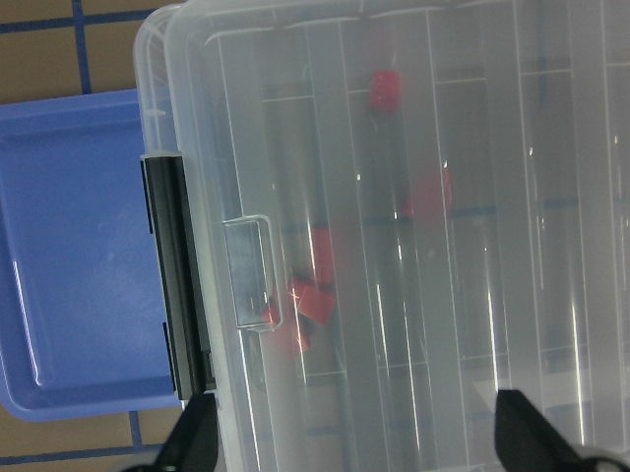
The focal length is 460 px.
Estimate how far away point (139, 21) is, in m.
0.469
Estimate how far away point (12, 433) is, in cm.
51.2
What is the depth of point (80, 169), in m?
0.481
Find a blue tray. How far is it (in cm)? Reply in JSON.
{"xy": [84, 348], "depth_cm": 50.1}
